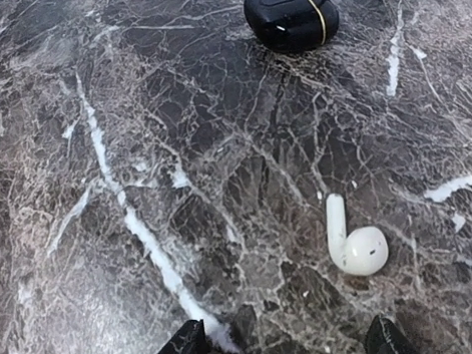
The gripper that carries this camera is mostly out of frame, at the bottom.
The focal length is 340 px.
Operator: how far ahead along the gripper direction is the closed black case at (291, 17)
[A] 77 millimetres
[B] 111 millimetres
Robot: B
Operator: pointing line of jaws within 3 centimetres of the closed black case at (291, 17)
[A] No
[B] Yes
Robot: A
